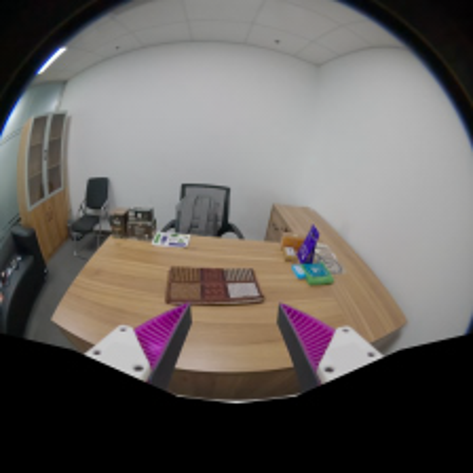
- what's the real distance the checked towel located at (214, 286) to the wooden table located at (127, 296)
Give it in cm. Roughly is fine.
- They're about 33 cm apart.
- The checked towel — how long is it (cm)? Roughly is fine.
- close to 35 cm
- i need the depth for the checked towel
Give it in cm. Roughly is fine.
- It's roughly 67 cm from the lens.
